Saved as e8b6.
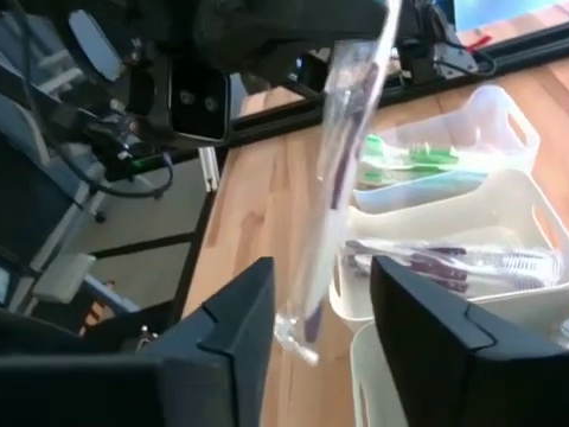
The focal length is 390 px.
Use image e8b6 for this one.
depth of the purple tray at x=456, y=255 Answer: Around 34.0cm.
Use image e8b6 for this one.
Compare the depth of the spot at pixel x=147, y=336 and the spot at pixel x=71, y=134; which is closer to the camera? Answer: The spot at pixel x=147, y=336.
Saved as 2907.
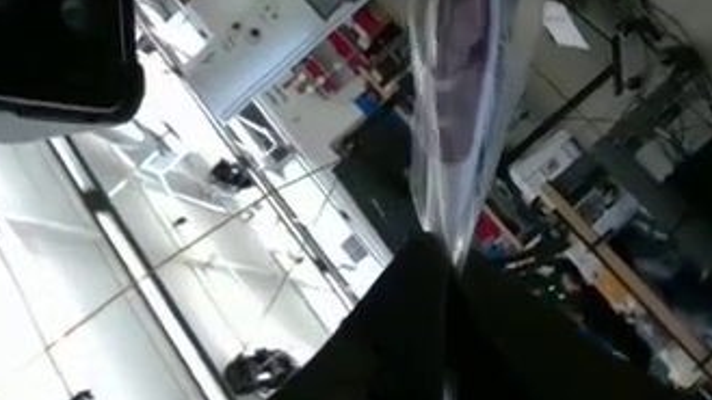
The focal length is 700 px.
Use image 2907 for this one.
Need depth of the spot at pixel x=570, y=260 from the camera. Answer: Around 318.8cm.
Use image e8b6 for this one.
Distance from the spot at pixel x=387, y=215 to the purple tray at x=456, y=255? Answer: Around 8.9cm.
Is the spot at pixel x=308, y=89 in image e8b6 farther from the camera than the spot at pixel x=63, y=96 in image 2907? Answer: Yes.
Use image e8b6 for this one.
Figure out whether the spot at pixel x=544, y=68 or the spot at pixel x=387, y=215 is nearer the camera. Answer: The spot at pixel x=387, y=215.
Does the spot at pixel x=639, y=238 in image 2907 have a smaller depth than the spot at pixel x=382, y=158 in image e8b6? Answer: No.
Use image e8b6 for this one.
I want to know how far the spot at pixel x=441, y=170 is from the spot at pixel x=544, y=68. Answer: Around 30.9cm.
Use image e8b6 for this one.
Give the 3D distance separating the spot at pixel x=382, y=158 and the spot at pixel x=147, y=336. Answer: Around 34.4cm.
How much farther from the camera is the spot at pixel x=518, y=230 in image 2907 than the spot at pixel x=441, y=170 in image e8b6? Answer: 298.8cm.
